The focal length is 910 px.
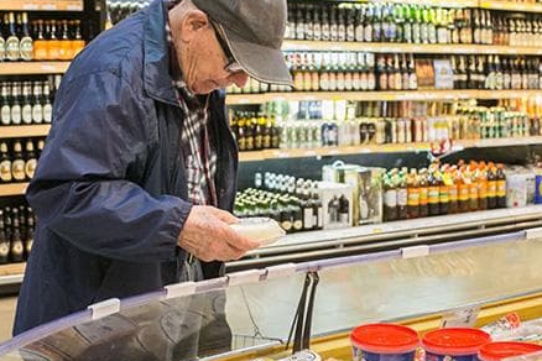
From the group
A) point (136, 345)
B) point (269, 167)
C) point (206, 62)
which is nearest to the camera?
point (136, 345)

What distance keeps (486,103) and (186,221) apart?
6.93 metres

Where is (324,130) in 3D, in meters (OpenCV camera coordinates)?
(0.41, -0.38, 6.88)

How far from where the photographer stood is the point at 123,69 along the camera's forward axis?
2.05 m

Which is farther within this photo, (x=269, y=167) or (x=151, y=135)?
(x=269, y=167)

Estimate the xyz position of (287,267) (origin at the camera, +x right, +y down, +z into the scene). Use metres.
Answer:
(0.04, 0.20, 2.03)

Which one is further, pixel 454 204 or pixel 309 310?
pixel 454 204

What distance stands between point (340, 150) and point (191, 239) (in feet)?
16.3

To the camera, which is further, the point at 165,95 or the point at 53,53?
the point at 53,53

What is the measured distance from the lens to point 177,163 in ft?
7.16

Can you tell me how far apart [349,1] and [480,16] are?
54.3 inches

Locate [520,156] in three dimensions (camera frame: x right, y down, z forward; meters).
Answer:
(2.39, -0.23, 8.73)

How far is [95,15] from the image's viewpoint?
598 centimetres

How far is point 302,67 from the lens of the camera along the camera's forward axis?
6789mm

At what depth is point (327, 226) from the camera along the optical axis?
6760mm

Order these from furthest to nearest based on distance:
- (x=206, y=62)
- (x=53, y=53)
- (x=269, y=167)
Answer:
1. (x=269, y=167)
2. (x=53, y=53)
3. (x=206, y=62)

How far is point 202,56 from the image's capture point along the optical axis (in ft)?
7.05

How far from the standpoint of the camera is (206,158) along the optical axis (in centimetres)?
238

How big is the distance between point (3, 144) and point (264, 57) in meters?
4.28

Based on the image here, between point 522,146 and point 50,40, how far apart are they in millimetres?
4801

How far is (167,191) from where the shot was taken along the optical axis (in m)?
2.17

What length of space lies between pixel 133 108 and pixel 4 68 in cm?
399

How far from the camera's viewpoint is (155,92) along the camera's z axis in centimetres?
208
